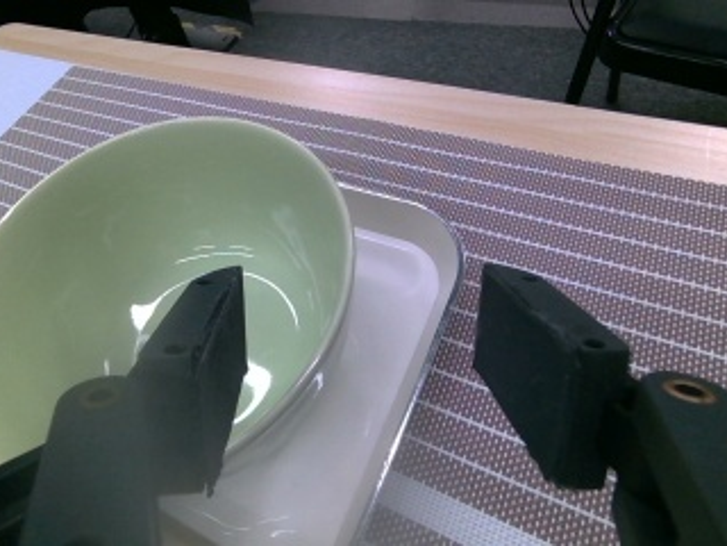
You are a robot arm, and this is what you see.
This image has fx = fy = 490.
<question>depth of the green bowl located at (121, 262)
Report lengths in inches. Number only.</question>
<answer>7.1</answer>
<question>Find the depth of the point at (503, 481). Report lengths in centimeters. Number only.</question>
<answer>15.9</answer>
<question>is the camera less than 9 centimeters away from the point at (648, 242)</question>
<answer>no</answer>
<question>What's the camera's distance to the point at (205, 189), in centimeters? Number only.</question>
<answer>17.7</answer>
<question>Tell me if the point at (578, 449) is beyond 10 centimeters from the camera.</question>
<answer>no</answer>
